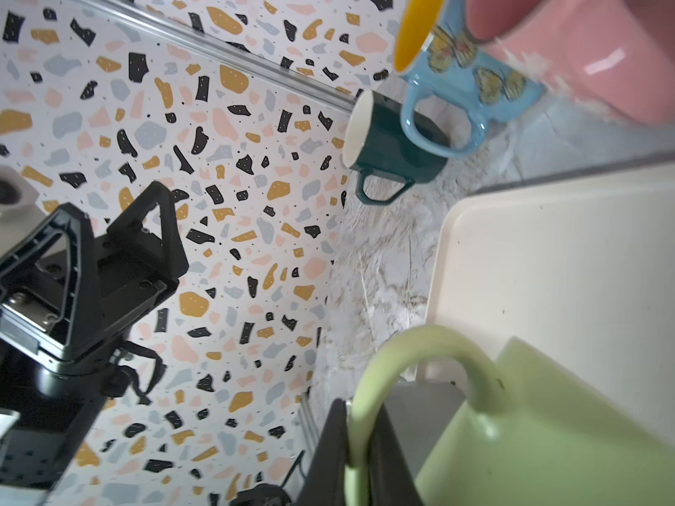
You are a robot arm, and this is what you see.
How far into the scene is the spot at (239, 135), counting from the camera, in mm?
697 millimetres
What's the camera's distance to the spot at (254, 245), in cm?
72.4 centimetres
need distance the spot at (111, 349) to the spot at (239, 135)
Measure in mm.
560 millimetres
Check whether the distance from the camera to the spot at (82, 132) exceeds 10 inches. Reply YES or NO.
YES
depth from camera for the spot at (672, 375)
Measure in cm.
12.9 centimetres
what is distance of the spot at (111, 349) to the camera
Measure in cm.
25.2 centimetres
